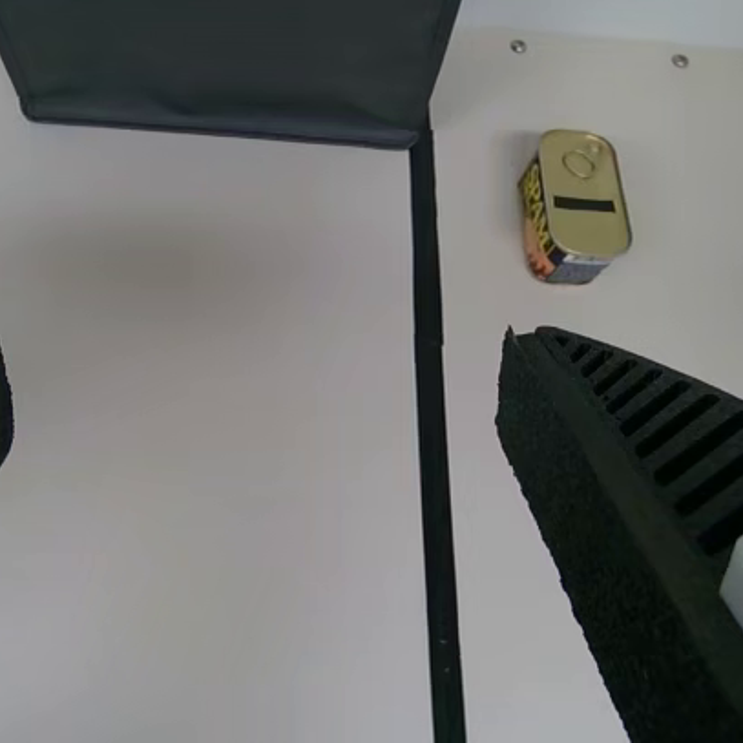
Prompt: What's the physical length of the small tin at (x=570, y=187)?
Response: It's about 0.105 m long.

